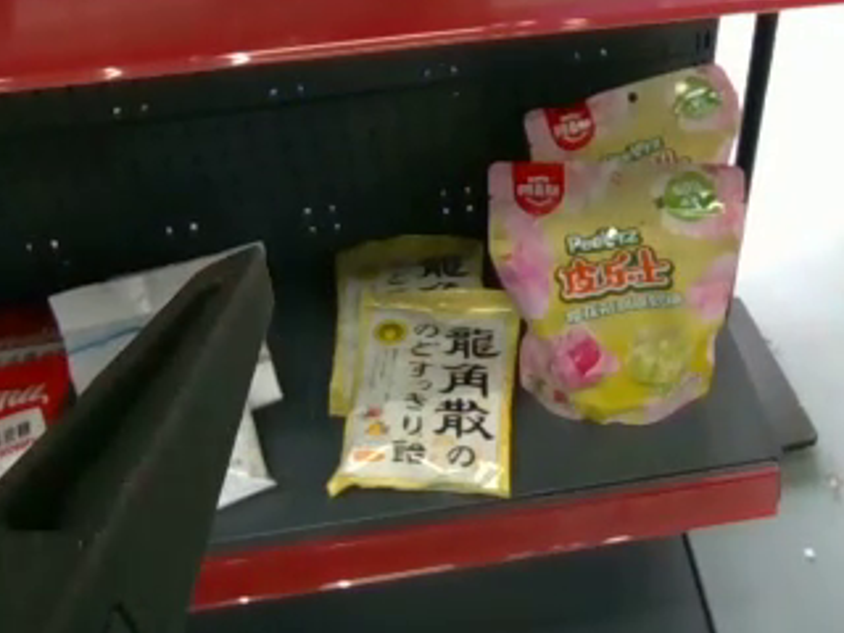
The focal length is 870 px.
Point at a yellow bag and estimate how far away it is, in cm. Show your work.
Location: (436, 357)
Edge pixels: (358, 389), (511, 399)
Size in the image = sqrt((511 - 358)^2 + (399 - 389)^2) = 153 px
Real size: about 11.8 cm
Distance from the camera = focal length * real size / size in the image = 870 * 11.8 / 153 = 67.1 cm
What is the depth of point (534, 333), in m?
0.643
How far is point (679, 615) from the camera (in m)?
0.999
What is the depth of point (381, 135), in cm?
75.3
